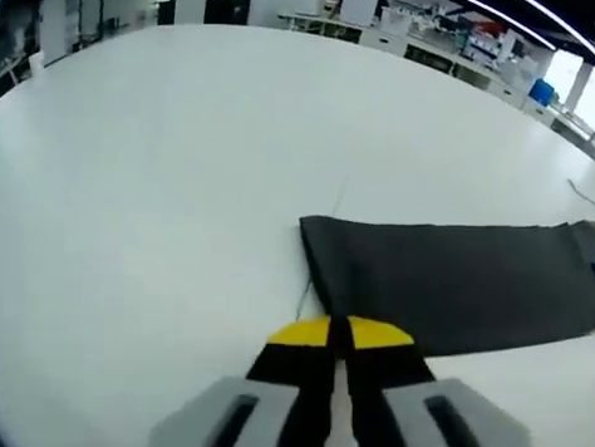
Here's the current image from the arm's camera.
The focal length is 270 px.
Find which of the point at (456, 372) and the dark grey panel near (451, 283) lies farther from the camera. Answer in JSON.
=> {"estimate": "dark grey panel near (451, 283)"}
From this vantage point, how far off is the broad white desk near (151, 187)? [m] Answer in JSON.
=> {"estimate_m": 0.188}
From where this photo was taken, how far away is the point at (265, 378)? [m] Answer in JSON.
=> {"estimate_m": 0.071}
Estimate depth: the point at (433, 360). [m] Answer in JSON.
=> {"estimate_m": 0.120}
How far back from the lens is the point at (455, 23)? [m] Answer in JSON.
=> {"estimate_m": 3.848}
